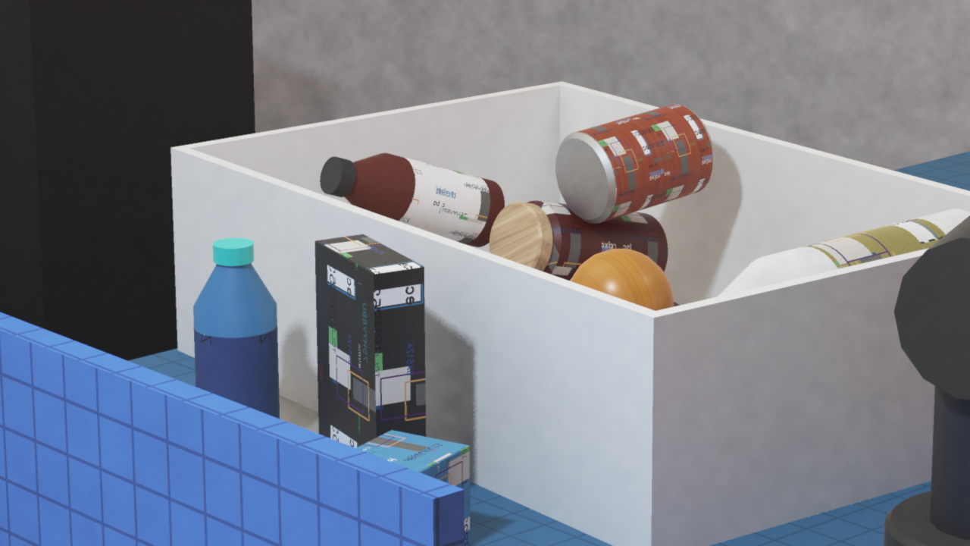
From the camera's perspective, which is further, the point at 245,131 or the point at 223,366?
the point at 245,131

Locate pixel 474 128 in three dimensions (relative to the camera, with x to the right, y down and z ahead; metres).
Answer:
(-0.009, -0.124, 2.604)

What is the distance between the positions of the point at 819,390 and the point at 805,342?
0.040m

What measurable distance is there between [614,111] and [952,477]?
71.9 centimetres

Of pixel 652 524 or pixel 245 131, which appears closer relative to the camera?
pixel 652 524

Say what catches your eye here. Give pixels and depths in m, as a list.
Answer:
- can (634, 163): 2.378 m
- box (369, 340): 2.069 m

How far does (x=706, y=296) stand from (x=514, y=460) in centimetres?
45.9

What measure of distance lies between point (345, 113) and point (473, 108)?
3141 millimetres

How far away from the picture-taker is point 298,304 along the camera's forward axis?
7.613 feet

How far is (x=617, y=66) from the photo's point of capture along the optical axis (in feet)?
18.101

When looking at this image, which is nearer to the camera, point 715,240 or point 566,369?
point 566,369

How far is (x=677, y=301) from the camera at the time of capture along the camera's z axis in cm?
257.2

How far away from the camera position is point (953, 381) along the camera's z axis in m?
1.918

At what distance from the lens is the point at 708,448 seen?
2.030m

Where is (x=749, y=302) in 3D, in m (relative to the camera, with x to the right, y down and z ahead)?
(0.176, 0.019, 2.023)

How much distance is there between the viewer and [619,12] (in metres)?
5.489

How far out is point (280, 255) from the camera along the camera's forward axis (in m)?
2.329

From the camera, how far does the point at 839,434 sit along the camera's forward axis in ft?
6.900
